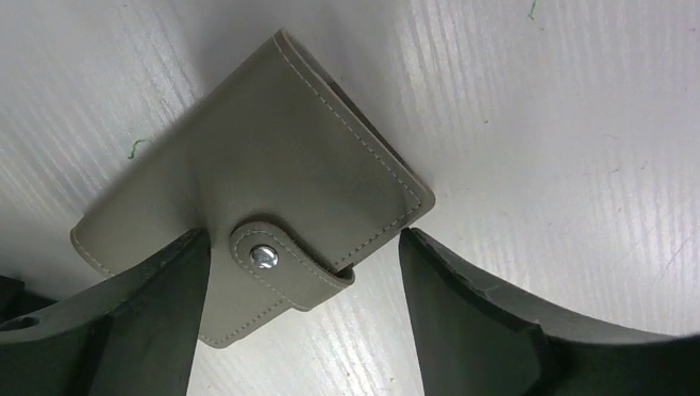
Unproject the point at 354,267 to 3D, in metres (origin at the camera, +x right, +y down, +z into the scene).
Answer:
(0.001, 0.027, 0.182)

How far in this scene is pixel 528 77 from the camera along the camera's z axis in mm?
149

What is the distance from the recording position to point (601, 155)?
166 millimetres

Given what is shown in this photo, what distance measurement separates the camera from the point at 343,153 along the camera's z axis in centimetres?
14.7

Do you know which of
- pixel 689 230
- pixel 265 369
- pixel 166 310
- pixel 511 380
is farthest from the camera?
pixel 265 369

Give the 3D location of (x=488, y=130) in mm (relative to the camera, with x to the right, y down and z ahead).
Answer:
(46, -23, 157)

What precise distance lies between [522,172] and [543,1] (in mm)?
57

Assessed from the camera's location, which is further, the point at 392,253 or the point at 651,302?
the point at 651,302

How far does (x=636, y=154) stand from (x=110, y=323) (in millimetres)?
170

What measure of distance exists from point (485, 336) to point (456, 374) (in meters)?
0.02

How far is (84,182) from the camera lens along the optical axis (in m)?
0.15

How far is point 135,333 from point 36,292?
5.09 inches

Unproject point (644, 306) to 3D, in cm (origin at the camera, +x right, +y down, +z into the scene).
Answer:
(12.2, 4.5, 20.4)

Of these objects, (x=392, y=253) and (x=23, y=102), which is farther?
(x=392, y=253)

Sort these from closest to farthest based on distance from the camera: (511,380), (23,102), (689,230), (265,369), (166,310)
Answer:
(511,380)
(166,310)
(23,102)
(689,230)
(265,369)

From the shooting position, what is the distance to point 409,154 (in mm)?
159

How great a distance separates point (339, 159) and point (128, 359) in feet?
0.29

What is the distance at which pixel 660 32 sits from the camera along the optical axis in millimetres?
145

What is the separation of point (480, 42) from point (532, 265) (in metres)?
0.09

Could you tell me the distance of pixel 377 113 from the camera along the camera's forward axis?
0.15 m

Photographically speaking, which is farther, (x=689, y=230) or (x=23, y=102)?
(x=689, y=230)

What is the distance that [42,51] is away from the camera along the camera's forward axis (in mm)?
131

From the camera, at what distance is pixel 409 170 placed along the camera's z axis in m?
0.16
